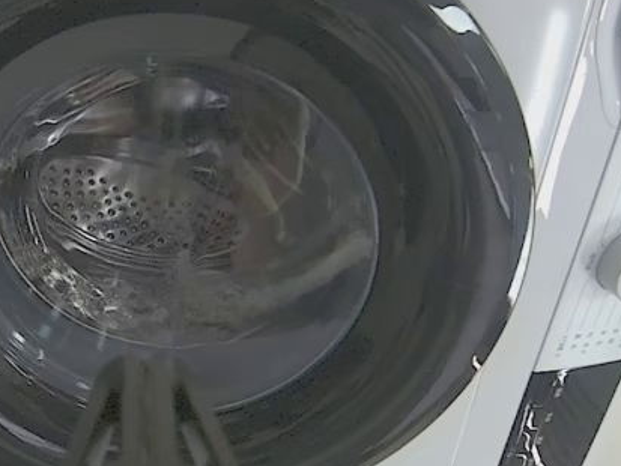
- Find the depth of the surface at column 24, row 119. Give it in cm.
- 47.9 centimeters
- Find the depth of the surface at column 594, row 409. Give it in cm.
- 66.8 centimeters
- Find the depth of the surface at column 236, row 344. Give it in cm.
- 60.9 centimeters
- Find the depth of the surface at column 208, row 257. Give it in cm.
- 57.4 centimeters
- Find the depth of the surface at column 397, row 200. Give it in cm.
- 53.2 centimeters
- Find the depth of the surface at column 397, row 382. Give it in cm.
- 58.4 centimeters
